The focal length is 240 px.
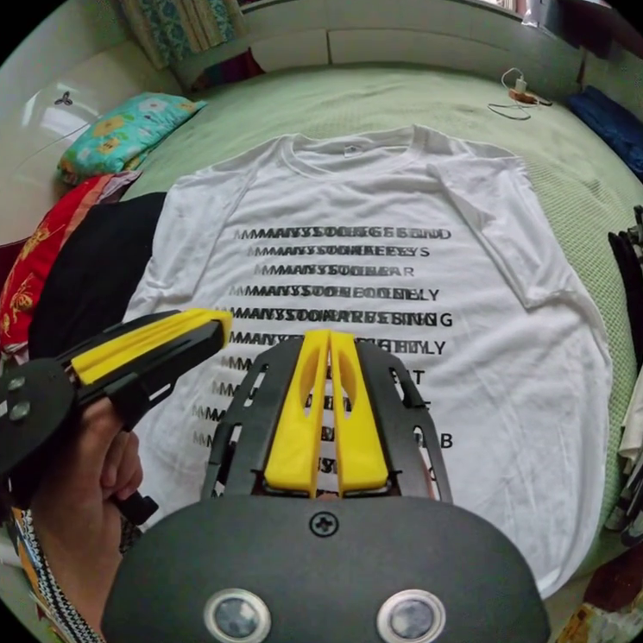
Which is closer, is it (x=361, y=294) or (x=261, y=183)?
(x=361, y=294)

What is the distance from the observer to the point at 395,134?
0.34 m

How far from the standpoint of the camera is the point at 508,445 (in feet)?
0.53

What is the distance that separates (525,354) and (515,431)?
77 millimetres

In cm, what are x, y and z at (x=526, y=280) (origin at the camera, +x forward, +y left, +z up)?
(21.0, -22.9, 5.1)

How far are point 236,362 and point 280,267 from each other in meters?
0.12

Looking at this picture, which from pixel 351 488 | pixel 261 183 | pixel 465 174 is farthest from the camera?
pixel 261 183

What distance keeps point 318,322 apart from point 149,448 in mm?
267

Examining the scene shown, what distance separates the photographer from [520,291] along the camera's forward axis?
0.21m

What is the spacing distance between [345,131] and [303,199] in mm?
235

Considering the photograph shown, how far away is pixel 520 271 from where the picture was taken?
21.6cm

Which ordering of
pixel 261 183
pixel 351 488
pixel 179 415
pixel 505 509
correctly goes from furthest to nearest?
pixel 261 183
pixel 179 415
pixel 505 509
pixel 351 488

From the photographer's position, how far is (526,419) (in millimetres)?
164

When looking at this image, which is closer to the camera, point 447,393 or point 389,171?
point 447,393

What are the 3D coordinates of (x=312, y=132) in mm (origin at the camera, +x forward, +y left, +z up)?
(413, 23, 389)

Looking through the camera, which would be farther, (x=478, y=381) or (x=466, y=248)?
(x=466, y=248)

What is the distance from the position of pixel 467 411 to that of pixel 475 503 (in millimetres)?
89

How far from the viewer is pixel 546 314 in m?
0.19

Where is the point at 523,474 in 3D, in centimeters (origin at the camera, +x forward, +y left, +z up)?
(14.5, -18.8, -13.9)

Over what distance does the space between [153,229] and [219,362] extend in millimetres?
264

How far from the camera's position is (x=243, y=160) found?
38.4 cm

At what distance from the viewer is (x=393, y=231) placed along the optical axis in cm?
27.6

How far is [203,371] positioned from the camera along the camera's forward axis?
0.25 metres
